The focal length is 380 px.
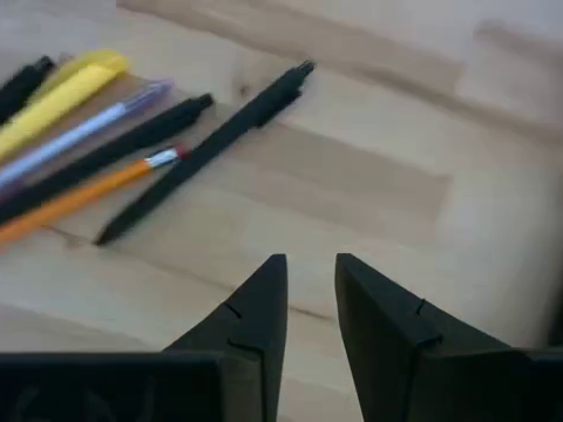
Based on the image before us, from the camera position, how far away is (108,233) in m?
0.200

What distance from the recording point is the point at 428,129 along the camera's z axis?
0.687ft

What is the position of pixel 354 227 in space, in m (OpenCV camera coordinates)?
(0.041, 0.009, 0.211)

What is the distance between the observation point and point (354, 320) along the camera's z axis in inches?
3.48

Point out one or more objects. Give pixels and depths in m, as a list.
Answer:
- orange pencil [27,217]: 0.196 m

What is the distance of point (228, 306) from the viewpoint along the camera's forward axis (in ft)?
0.237

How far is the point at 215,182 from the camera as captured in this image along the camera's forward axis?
0.203 m

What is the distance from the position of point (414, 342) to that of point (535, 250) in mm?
206

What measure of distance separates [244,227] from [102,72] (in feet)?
0.346

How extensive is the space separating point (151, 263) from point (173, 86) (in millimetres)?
94

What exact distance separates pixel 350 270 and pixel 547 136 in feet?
0.627

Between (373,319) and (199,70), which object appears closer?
(373,319)

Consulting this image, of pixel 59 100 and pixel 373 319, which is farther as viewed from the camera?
pixel 59 100

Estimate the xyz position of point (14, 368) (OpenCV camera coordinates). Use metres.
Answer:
(-0.023, 0.014, 0.033)

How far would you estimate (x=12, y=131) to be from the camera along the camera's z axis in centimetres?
18.8

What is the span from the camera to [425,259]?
0.217 m

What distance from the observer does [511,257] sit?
22.2 cm

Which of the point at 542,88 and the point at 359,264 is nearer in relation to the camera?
the point at 359,264
